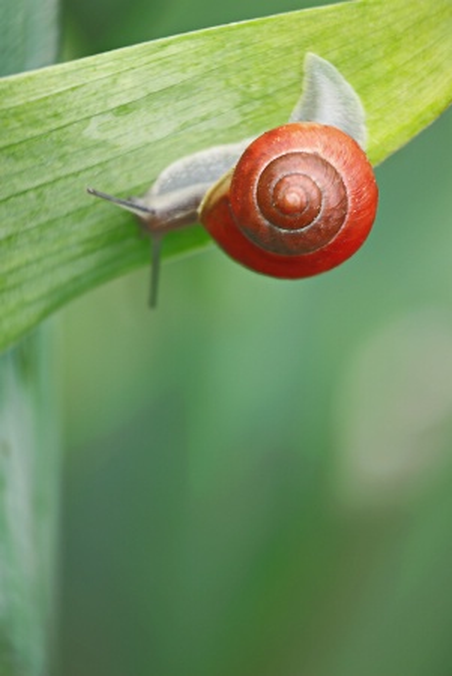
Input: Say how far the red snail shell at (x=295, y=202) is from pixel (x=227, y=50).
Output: 0.8 inches
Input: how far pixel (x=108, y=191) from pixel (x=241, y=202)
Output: 0.6 inches
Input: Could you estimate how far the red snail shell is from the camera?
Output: 6.3 inches
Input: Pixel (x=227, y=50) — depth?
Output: 5.9 inches
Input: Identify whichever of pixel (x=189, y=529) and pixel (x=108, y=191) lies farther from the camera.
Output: pixel (x=189, y=529)
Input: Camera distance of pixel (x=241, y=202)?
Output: 6.4 inches
